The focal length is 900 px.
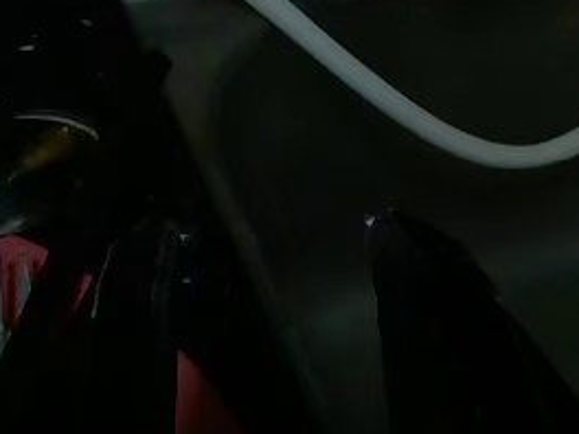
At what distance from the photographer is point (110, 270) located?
0.095 m

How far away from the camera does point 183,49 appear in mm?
313

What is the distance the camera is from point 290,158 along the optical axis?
1.168 feet

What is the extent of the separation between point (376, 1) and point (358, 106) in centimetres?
4.4

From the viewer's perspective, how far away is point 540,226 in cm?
47.9

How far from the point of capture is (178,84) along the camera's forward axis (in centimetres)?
30.1

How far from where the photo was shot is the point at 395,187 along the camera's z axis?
16.40 inches

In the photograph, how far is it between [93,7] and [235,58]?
0.061m

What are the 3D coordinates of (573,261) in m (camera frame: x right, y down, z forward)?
(0.147, 0.022, 0.485)

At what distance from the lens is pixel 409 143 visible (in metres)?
0.401

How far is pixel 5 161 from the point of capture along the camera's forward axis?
0.666ft

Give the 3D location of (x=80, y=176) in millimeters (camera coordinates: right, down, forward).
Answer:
(-50, -10, 207)

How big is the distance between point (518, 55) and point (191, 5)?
0.527ft

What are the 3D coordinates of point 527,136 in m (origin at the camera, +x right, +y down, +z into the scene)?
(0.114, -0.040, 0.440)

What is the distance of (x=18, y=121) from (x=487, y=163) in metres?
0.215

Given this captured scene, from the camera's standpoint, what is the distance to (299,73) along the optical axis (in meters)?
0.341
